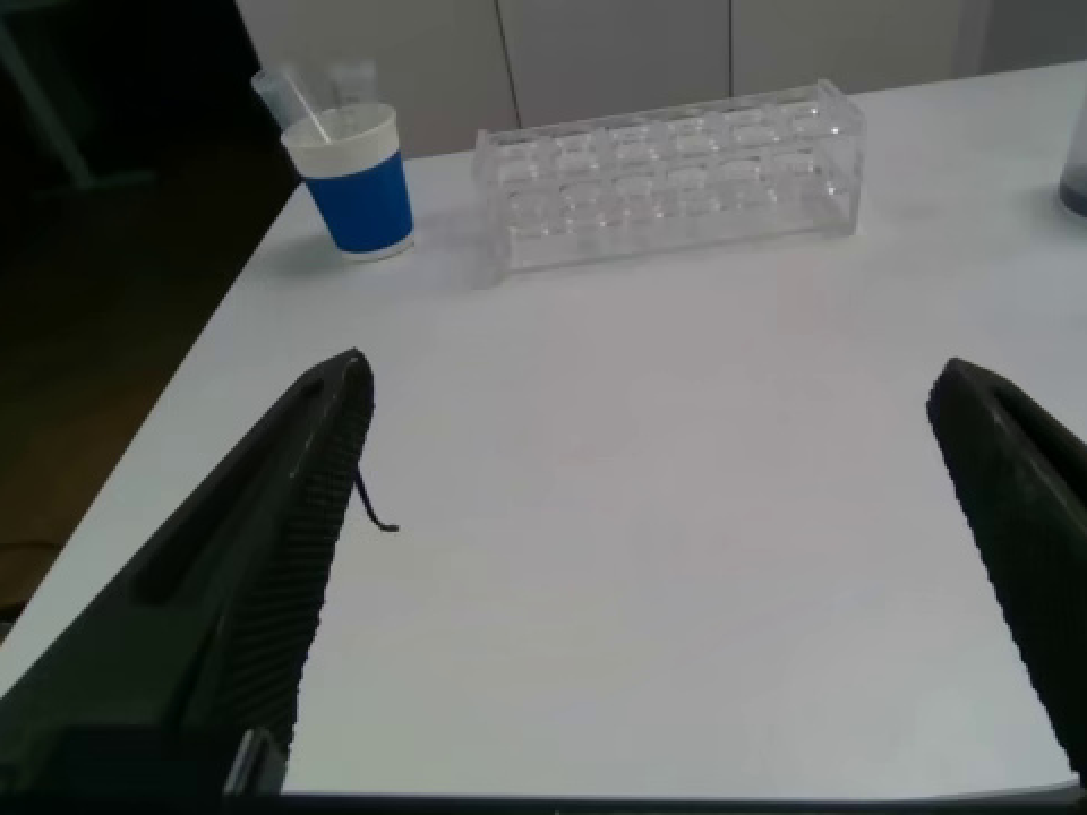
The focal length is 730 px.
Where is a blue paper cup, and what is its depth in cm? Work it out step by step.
Pixel: (352, 166)
Opposite edges: (335, 111), (371, 259)
Apparent size = √((371 − 335)² + (259 − 111)²) = 152 px
Physical size ≈ 10.1 cm
Depth = focal length × physical size ÷ apparent size = 730 × 10.1 ÷ 152 = 48.5 cm
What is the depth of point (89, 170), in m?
3.198
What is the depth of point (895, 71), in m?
1.125
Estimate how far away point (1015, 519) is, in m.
0.092
